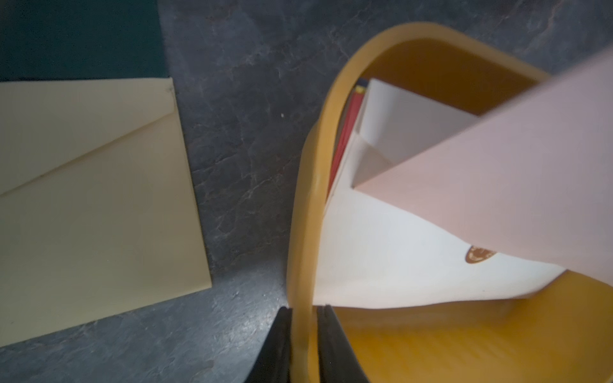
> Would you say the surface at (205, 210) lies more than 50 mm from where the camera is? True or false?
true
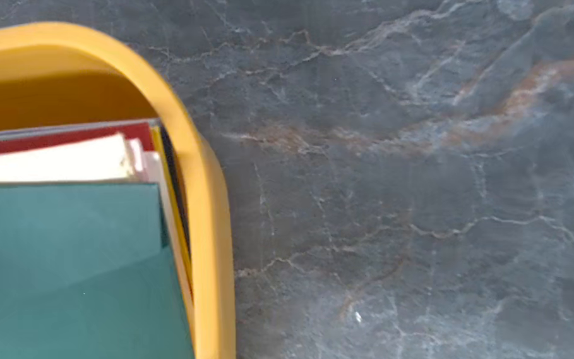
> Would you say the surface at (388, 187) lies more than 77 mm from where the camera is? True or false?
true
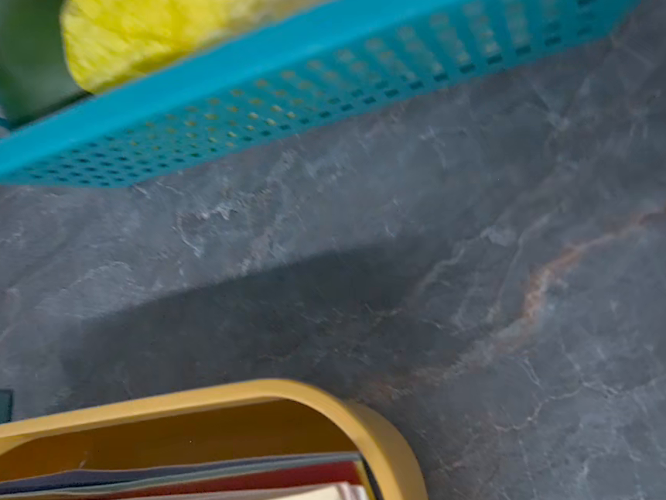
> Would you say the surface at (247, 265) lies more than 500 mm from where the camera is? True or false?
false
